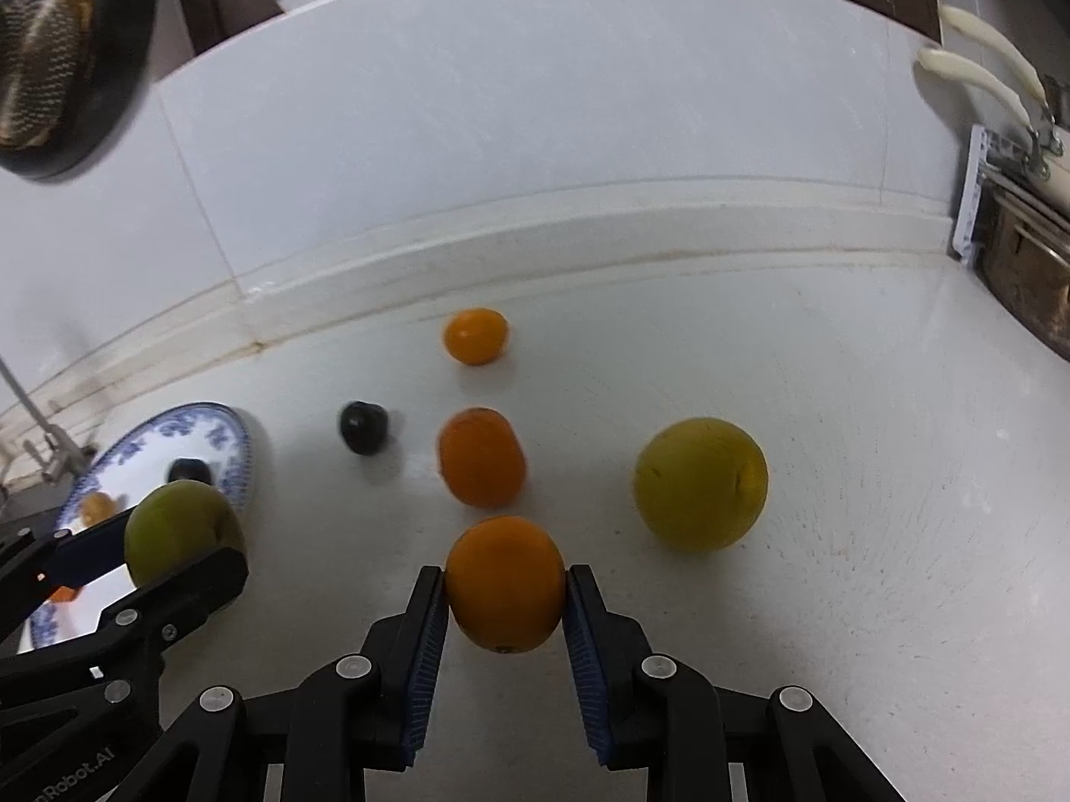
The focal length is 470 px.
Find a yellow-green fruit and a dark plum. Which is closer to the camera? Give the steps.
Yellow-green fruit: at (701, 484), depth ≈ 13.7 cm
Dark plum: at (362, 427), depth ≈ 21.9 cm
Comparison: 13.7 < 21.9
Answer: yellow-green fruit
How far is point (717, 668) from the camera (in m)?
0.134
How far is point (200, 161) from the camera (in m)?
0.235
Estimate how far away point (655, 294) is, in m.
0.292
